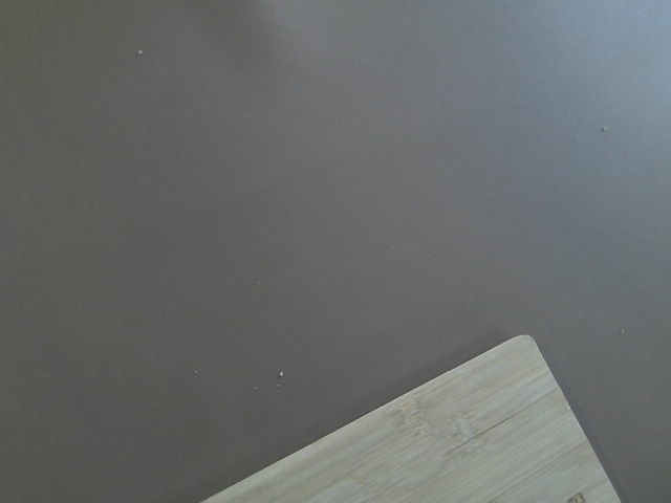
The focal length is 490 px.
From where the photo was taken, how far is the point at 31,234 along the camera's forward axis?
26.2 cm

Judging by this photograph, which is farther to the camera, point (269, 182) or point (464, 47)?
point (464, 47)

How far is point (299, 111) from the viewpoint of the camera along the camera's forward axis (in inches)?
12.13

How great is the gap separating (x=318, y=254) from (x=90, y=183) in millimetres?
134

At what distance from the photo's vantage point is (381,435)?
25.2cm

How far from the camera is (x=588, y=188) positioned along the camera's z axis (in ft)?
1.086

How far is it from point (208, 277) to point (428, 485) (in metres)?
0.161

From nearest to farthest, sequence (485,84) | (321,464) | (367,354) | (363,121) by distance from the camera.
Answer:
(321,464), (367,354), (363,121), (485,84)

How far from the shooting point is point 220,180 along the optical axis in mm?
288

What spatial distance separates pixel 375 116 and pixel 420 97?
3.6 centimetres

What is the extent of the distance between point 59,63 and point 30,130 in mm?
46

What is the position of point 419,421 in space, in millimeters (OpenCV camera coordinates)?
(44, 88, 257)

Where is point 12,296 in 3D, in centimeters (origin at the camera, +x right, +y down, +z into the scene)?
(-16.8, 2.2, 25.3)

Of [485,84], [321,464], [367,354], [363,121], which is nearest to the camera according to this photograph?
[321,464]

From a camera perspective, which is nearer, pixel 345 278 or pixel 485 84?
pixel 345 278

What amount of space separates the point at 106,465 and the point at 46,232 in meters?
0.127

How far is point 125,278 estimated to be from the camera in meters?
0.265

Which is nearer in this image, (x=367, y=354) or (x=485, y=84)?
(x=367, y=354)

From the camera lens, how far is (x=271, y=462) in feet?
0.832

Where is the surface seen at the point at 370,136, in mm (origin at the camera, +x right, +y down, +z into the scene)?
(22, -75, 312)

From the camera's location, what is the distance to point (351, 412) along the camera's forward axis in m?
0.267

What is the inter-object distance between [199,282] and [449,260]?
0.488 feet

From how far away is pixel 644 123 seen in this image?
354mm
